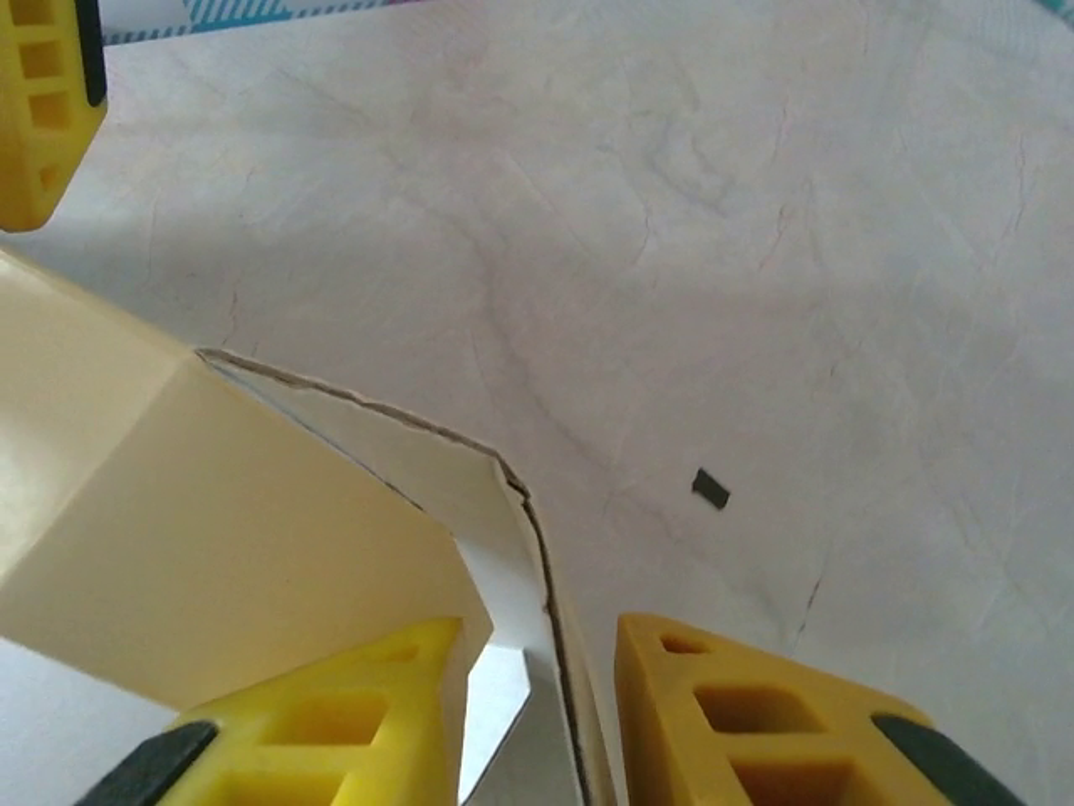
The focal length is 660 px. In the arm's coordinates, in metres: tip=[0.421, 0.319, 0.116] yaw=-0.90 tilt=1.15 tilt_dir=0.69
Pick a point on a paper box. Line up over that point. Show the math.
Paper box: pixel (222, 519)
Going straight down, the gripper lands at: (554, 790)
Error right in the picture ≈ -0.034 m
Error up in the picture ≈ 0.005 m
Picture right, in the arm's axes = (cos(yaw), sin(yaw)) = (cos(-0.90), sin(-0.90)) = (0.622, -0.783)
Picture up, in the arm's axes = (-sin(yaw), cos(yaw)) = (0.783, 0.622)
Move = error right * picture right + error up * picture up = -0.034 * (0.622, -0.783) + 0.005 * (0.783, 0.622) = (-0.017, 0.030) m
Target = tip + move = (0.421, 0.319) + (-0.017, 0.030) = (0.404, 0.349) m
Length of the move = sqrt((-0.017)^2 + 0.030^2) = 0.034 m
Lined up to begin with (within 0.02 m)? 0.034 >= 0.02, so no
